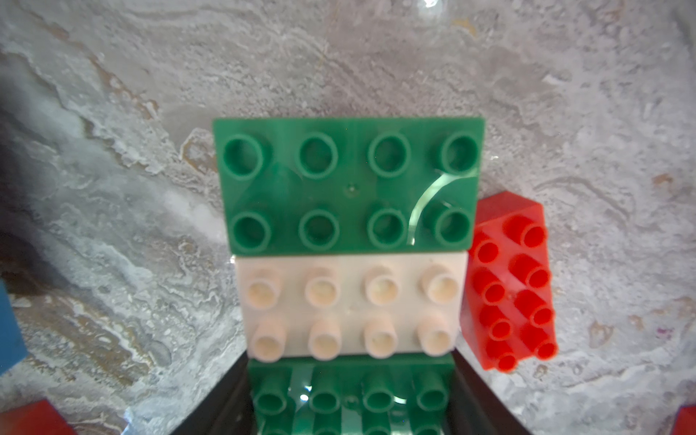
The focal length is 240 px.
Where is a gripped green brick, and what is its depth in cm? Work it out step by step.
Pixel: (356, 393)
Edge pixels: (253, 399), (449, 392)
Apparent size = √((449 − 253)² + (399 − 392)²) = 196 px
Physical size ≈ 5.9 cm
Depth = focal length × physical size / apparent size = 240 × 5.9 / 196 = 7.2 cm
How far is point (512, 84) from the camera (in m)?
0.091
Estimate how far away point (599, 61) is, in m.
0.090
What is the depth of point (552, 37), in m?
0.087
